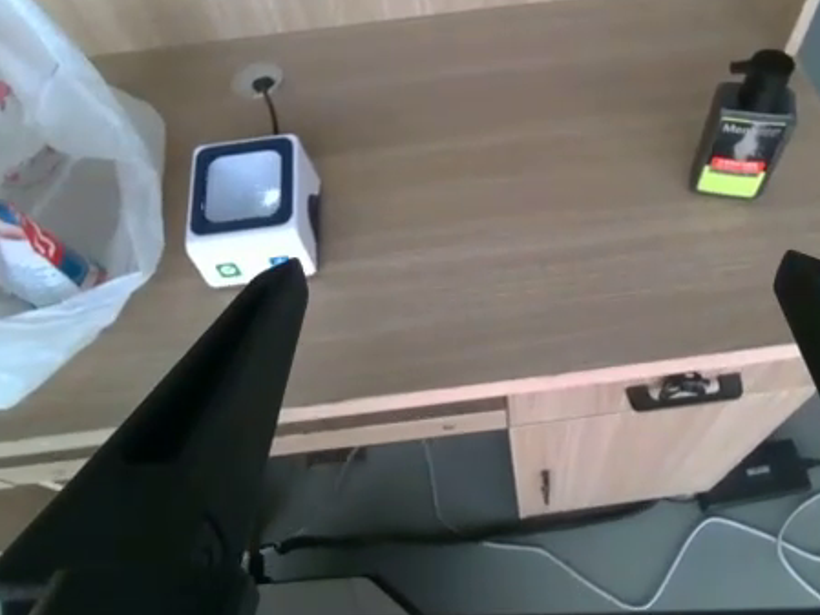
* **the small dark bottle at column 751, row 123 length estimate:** 12.9 centimetres
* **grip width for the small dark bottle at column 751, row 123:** 6.4 centimetres
